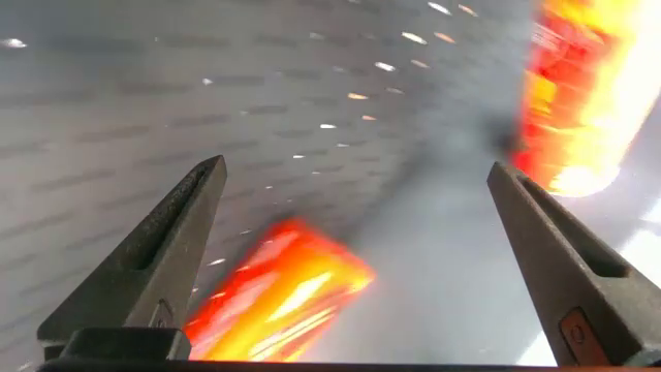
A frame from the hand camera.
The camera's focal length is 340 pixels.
Operator: Checking: how far is the orange box at (279,300) from my camera right now?
Robot: 214 mm
Operator: Compared with the surface at (231,326), is the surface at (486,68) farther from the camera?
Robot: yes
Operator: Could you figure out which of the surface at (438,306) and the surface at (642,312) is farther away?
Robot: the surface at (438,306)
Operator: dist the surface at (486,68) to the orange box at (279,300)?
Robot: 260 mm
Operator: Find the distance between the surface at (313,31) and the camera.
Robot: 170 mm
Operator: The surface at (94,197) is how far from the camera?
Robot: 147 mm
